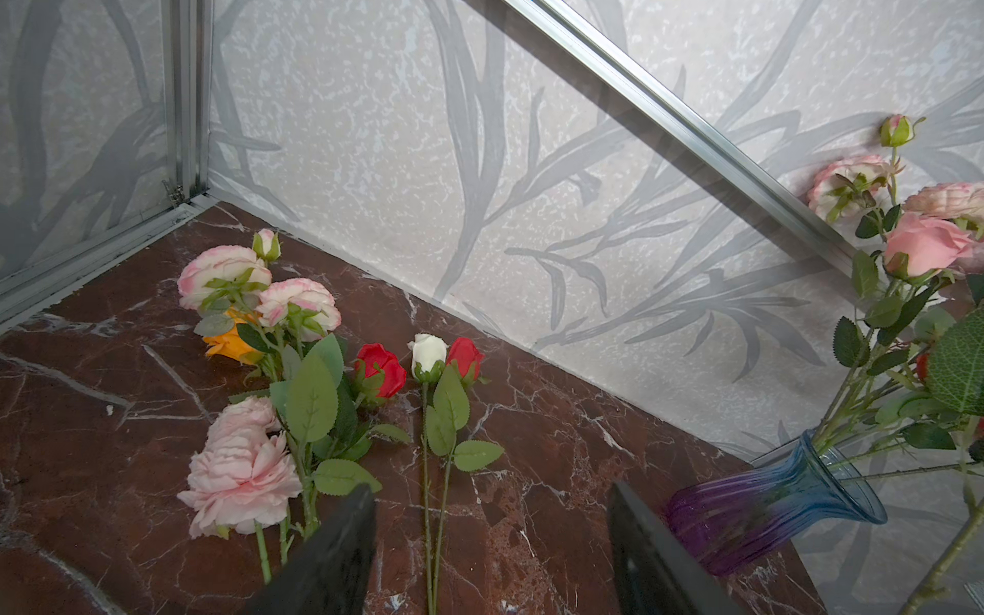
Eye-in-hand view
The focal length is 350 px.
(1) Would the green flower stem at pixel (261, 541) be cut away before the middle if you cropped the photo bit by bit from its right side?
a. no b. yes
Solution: a.
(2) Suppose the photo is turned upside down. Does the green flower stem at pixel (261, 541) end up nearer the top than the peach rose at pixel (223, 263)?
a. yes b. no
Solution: a.
